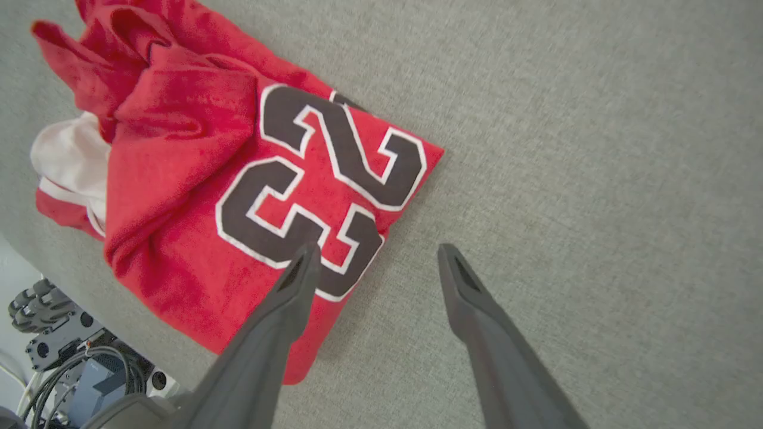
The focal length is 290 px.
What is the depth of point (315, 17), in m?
0.166
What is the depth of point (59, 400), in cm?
38.8
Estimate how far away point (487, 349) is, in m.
0.068
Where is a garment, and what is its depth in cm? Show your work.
Position in the image: (258, 168)
Edge pixels: (121, 282), (264, 46)
Span in pixels = √((264 − 121)² + (282 − 46)²) = 276 px
Physical span ≈ 13.6 cm
Distance from the camera = focal length × physical span ÷ span in pixels = 290 × 13.6 ÷ 276 = 14.3 cm
